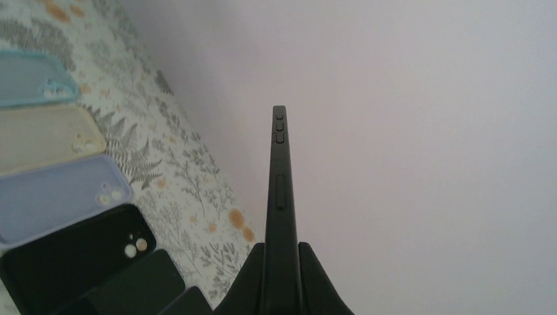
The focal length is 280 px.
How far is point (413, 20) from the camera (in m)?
0.38
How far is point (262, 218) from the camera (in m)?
0.57
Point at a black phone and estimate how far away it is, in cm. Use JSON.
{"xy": [142, 290], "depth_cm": 35.3}
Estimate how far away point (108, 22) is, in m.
0.52
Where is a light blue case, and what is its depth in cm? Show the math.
Position in the image: (52, 196)
Opposite edges: (48, 167), (68, 225)
Size in pixels = sqrt((68 - 48)^2 + (225 - 167)^2) = 61 px
Physical size: about 7.6 cm
Depth = focal length * physical size / size in pixels = 280 * 7.6 / 61 = 34.9 cm
